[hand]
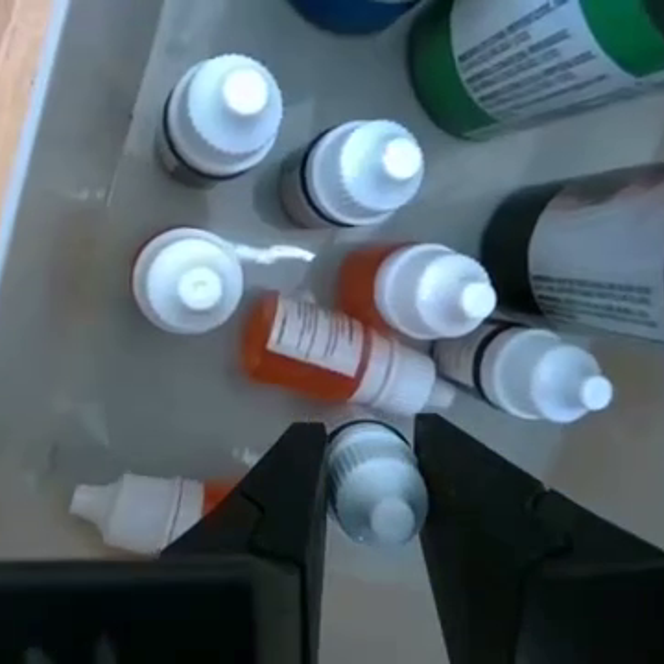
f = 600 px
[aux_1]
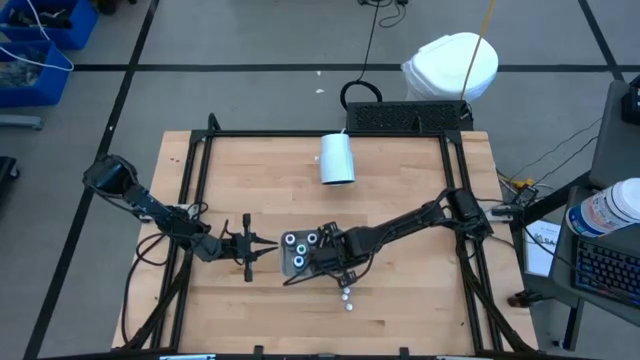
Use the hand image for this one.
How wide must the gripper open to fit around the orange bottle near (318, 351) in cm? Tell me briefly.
The real-world width of the orange bottle near (318, 351) is close to 1.8cm.
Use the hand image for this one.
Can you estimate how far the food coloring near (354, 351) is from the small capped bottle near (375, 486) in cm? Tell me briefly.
The distance from the small capped bottle near (375, 486) to the food coloring near (354, 351) is 4.5cm.
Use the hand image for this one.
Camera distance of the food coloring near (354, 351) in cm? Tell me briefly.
The camera sees the food coloring near (354, 351) at a depth of 12.6cm.
